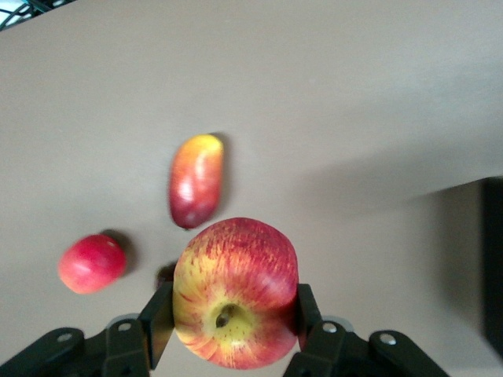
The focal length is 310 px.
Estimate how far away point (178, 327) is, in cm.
14.7
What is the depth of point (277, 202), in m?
0.404
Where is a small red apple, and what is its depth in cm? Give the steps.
Location: (93, 262)
Endpoints: (76, 242), (106, 286)
Apparent size = sqrt((106 - 76)^2 + (286 - 242)^2) = 53 px
Physical size: about 6.9 cm
Depth = focal length * physical size / apparent size = 310 * 6.9 / 53 = 40.4 cm
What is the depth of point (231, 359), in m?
0.144
